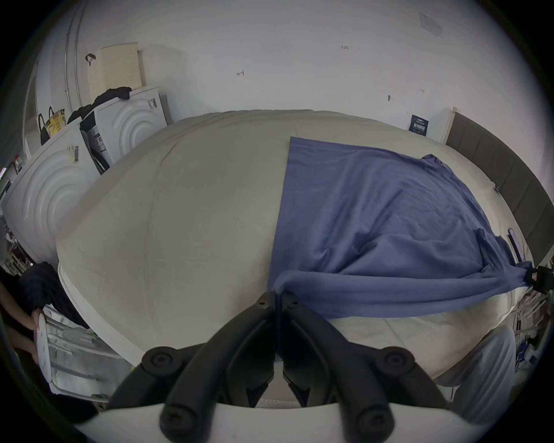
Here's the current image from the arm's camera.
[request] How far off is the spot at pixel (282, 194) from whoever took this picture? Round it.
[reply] 27 centimeters
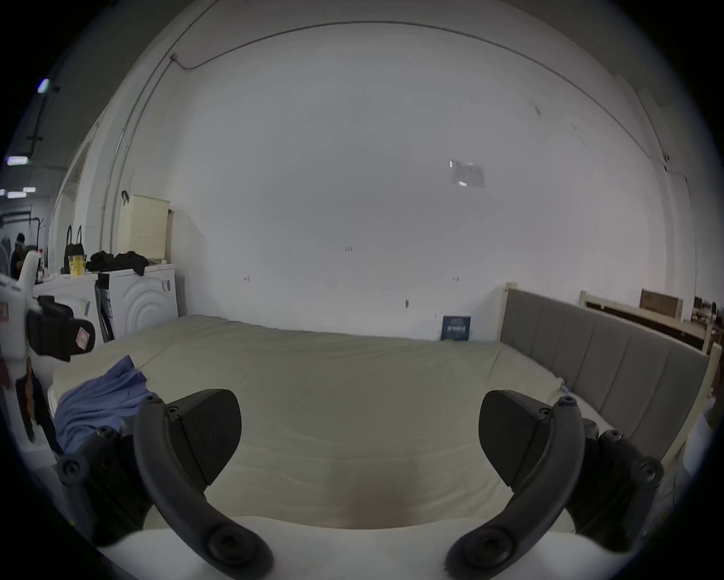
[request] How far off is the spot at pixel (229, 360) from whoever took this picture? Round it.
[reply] 71 centimeters
